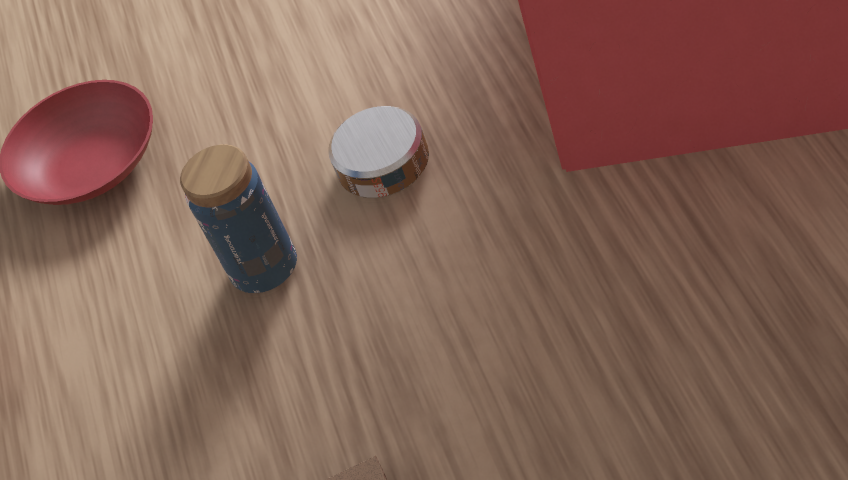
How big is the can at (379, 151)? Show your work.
True size ≈ 8.4 cm
Edges: (334, 169), (423, 134)
Size in pixels = √((423 − 334)² + (169 − 134)²) = 96 px
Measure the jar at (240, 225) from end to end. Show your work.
True size ≈ 13.6 cm
Edges: (203, 149), (272, 288)
Size in pixels = √((272 − 203)² + (288 − 149)²) = 155 px
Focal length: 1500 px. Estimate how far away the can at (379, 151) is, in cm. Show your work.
Distance from the camera = focal length × true size ÷ size in pixels = 1500 × 8.4 ÷ 96 = 131.2 cm
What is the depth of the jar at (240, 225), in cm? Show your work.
Distance from the camera = focal length × true size ÷ size in pixels = 1500 × 13.6 ÷ 155 = 131.6 cm
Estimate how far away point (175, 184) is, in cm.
139.2
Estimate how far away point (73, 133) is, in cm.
146.2
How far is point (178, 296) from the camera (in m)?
1.30
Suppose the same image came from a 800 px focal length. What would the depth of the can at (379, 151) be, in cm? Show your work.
Distance from the camera = focal length × true size ÷ size in pixels = 800 × 8.4 ÷ 96 = 70.0 cm
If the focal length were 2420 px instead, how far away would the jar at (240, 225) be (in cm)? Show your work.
Distance from the camera = focal length × true size ÷ size in pixels = 2420 × 13.6 ÷ 155 = 212.3 cm
